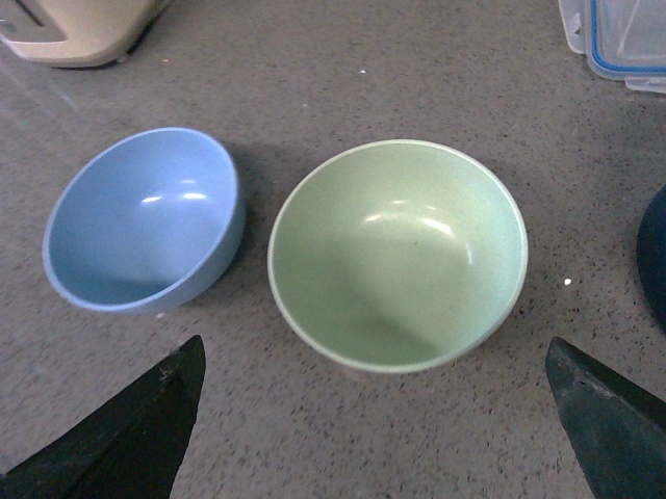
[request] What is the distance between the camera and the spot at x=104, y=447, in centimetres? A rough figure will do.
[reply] approx. 6 cm
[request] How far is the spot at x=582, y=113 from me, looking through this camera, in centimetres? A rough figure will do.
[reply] approx. 29 cm
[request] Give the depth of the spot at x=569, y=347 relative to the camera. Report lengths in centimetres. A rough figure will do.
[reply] approx. 9 cm
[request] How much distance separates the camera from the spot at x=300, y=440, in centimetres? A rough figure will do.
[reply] approx. 24 cm
